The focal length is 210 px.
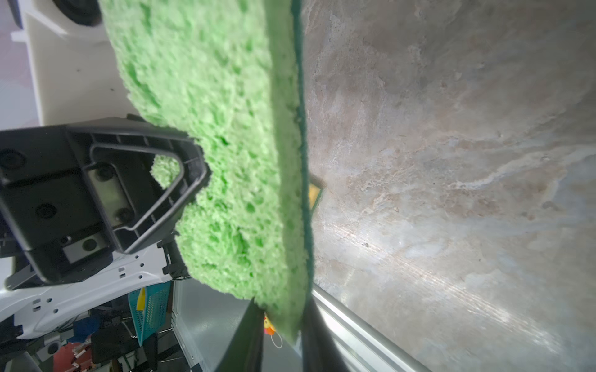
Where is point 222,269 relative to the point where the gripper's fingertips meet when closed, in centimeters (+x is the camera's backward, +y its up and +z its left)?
(0.7, 1.8, 2.4)

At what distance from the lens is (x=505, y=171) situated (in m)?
0.187

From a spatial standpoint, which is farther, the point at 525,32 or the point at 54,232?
the point at 525,32

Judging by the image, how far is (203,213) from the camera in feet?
0.274

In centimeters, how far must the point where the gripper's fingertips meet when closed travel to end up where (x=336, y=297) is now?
25.7

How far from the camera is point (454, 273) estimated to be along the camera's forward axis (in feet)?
0.705

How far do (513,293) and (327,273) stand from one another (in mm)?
197

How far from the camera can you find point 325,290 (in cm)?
32.7

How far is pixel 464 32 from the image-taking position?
0.200 meters

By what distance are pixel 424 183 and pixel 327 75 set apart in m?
0.191

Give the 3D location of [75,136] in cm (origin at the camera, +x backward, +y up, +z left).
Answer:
(-9.6, 2.2, 9.4)

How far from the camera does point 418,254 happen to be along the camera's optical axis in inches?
9.32

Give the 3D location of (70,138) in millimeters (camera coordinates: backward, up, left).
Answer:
(-95, 21, 97)

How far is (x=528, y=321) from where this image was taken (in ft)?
0.596

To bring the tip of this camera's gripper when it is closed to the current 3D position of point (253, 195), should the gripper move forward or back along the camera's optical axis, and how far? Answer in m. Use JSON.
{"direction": "back", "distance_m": 0.034}

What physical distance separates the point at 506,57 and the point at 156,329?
4.383 ft

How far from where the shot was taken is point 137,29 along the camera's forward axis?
62mm

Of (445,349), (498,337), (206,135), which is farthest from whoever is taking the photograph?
(445,349)

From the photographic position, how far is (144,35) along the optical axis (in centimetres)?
6.1

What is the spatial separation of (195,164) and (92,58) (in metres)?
0.099

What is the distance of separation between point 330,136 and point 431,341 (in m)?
0.261

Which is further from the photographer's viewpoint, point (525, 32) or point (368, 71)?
point (368, 71)

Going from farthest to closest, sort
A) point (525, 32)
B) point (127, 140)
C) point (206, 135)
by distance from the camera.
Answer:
point (525, 32) → point (127, 140) → point (206, 135)

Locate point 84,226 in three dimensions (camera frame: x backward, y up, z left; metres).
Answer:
(-0.106, -0.019, 0.100)

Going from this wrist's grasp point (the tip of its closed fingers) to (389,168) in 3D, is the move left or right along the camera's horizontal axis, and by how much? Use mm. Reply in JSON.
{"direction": "right", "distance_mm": 131}

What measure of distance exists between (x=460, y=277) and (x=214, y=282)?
24.7cm

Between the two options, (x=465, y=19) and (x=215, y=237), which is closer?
(x=215, y=237)
